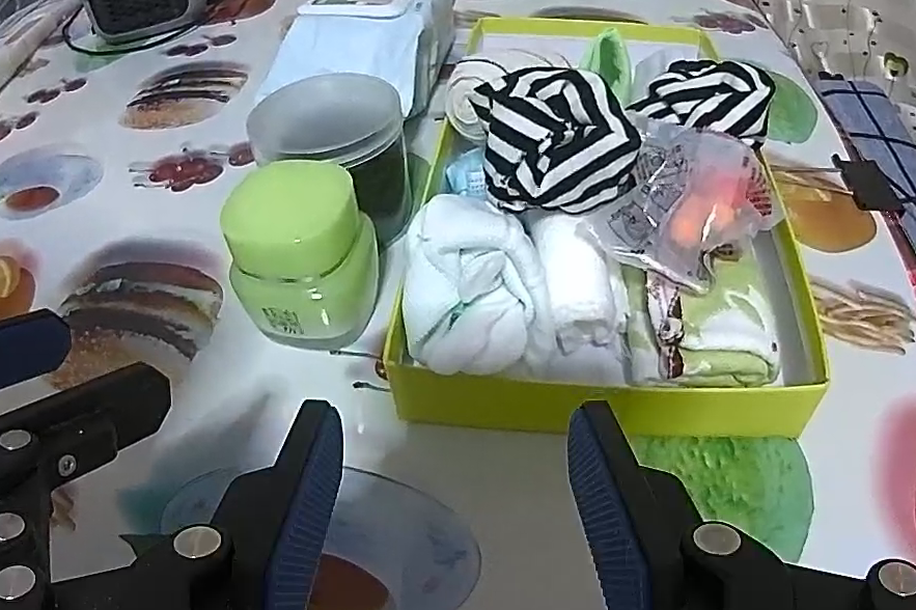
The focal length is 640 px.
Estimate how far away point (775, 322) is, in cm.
22.3
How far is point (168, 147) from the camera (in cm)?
37.4
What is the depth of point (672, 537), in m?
0.079
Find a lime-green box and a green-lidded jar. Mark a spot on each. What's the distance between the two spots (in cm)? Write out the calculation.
Lime-green box: at (427, 397), depth ≈ 21.3 cm
Green-lidded jar: at (300, 239), depth ≈ 21.3 cm
Gap across the image ≈ 6.9 cm
Depth gap = 21.3 - 21.3 = 0.0 cm
Total distance = √(gap across the image² + depth gap²) = √(6.9² + 0.0²) = 6.9 cm
